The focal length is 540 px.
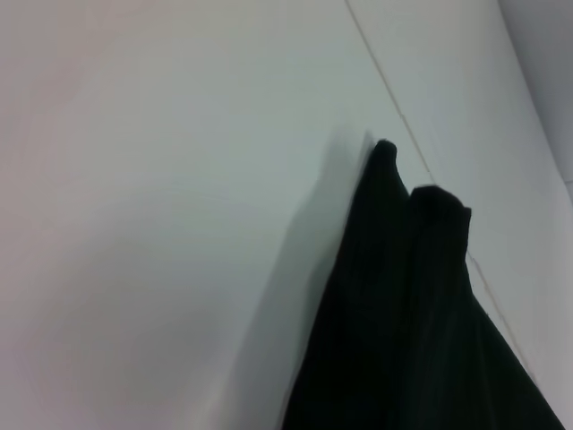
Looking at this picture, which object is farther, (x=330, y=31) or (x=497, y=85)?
(x=497, y=85)

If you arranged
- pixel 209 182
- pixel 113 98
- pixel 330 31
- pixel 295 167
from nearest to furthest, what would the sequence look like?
pixel 113 98 < pixel 209 182 < pixel 295 167 < pixel 330 31

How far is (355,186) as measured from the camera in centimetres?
29.0

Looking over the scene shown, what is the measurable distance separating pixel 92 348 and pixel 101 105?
6.9 centimetres

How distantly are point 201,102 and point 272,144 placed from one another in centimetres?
4.3

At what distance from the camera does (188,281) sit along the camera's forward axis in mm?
171

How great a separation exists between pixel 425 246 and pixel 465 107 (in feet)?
0.910

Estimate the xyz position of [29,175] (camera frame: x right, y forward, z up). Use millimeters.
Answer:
(-61, 135, 11)

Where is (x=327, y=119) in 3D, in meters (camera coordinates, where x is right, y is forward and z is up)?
(0.024, 0.280, 0.051)

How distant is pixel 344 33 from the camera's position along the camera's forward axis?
1.058 feet

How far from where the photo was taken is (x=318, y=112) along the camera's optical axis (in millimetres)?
273

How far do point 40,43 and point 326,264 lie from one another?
5.76 inches

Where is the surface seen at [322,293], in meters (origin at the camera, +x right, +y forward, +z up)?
(0.018, 0.238, -0.033)

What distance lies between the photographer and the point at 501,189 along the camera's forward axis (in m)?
0.556

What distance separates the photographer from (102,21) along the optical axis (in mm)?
167

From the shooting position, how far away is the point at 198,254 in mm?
178

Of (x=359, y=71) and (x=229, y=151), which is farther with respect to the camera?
(x=359, y=71)

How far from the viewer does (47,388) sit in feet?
0.416

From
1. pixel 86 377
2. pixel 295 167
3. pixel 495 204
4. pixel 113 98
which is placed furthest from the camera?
pixel 495 204

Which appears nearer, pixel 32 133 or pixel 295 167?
pixel 32 133

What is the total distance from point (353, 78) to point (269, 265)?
0.156 metres

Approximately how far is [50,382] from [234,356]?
0.217ft

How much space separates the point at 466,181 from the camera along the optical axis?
1.495ft
